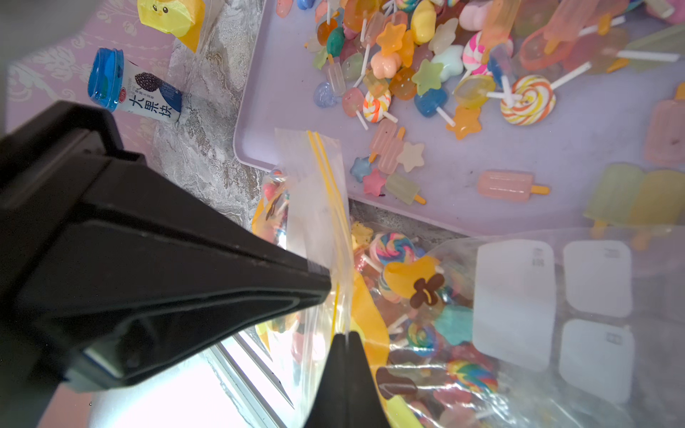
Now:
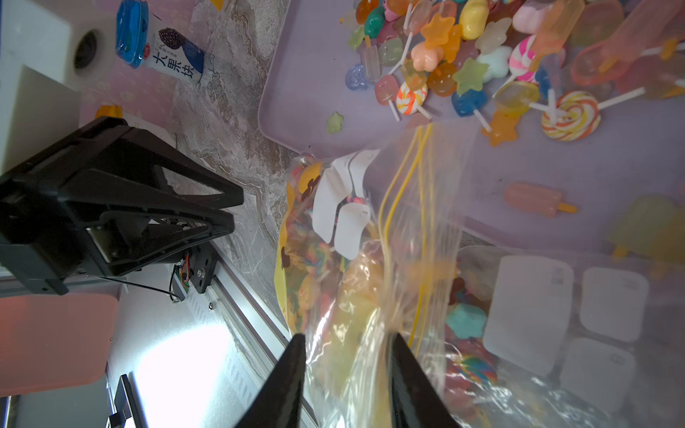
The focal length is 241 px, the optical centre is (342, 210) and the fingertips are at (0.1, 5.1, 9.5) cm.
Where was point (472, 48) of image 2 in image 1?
[426, 50]
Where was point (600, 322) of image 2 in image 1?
[589, 300]
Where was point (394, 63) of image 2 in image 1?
[357, 76]
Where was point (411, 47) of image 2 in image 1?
[370, 58]
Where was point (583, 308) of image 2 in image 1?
[568, 287]
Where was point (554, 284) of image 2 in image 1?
[535, 267]
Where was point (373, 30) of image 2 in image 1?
[335, 49]
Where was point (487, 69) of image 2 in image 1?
[443, 67]
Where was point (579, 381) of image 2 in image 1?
[580, 371]
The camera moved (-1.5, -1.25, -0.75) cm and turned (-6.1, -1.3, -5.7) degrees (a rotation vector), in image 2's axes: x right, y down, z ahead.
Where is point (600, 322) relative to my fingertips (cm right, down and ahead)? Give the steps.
Same point in image 1: (589, 300)
Lens distortion: small, but non-square pixels can throw off triangulation
Estimated depth ≈ 10.3 cm
Right of the camera ≈ 11.1 cm
Down from the camera ≈ 4.5 cm
Offset = (right, down, depth) - fingertips = (11.1, 4.5, 10.3) - (0.1, 5.1, 9.5) = (11.0, -0.6, 0.8) cm
Between the fingers? no
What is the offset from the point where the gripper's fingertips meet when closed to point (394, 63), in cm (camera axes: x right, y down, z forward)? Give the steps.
Same point in image 1: (357, 76)
Lens distortion: small
Without the rotation = (357, 76) rotated by (6.1, 1.3, 5.7) degrees = (379, 42)
Parallax in y = 42 - 63 = -21 px
Pixels from centre = 42 - 210 = -168 px
Depth = (focal length * move down - pixels from centre * move ahead) / parallax = (241 * (-1.25) - (-168) * (-0.75)) / (-21) = (-301.25 - 126) / (-21) = -427.25 / (-21) = 20.3 cm
Right of the camera ≈ 4.4 cm
Down from the camera ≈ -11.5 cm
Offset = (right, down, depth) - fingertips = (4.4, -11.5, 20.3) - (0.1, 5.1, 9.5) = (4.3, -16.6, 10.8) cm
Between the fingers? no
